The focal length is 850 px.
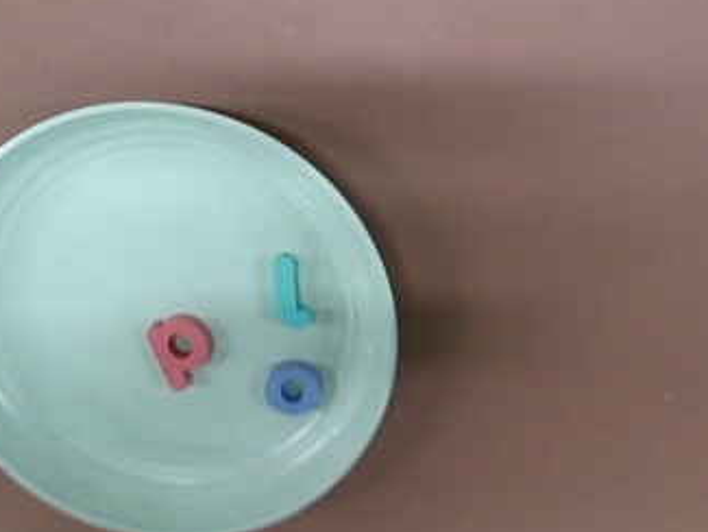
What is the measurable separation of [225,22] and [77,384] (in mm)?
174

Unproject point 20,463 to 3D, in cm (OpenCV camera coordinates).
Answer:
(-14.8, 8.8, 37.5)

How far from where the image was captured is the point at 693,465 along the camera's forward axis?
1.281ft

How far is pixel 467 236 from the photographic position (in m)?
0.359

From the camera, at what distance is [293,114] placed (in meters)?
0.345

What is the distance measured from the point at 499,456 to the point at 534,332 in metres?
0.064

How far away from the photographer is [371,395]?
360 millimetres

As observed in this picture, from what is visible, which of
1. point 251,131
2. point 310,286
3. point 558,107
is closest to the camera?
point 251,131

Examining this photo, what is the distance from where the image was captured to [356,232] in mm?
333

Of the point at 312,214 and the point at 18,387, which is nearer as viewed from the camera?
the point at 312,214

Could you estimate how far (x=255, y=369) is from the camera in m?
0.376

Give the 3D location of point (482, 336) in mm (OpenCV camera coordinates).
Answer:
(57, 31, 374)

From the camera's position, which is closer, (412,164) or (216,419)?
(412,164)

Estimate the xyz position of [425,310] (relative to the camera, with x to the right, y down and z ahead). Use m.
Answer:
(0.031, 0.019, 0.370)

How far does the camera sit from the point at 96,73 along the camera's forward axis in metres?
0.342

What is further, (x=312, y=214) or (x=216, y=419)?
(x=216, y=419)

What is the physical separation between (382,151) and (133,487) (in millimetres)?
190

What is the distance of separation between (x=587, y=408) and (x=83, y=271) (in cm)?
23.2

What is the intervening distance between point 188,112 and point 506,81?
12.6 cm

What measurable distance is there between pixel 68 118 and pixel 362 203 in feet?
0.399

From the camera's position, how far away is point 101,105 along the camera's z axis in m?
0.320

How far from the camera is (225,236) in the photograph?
0.358 meters

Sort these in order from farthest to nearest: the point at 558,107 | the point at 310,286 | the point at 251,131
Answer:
the point at 310,286 > the point at 558,107 > the point at 251,131
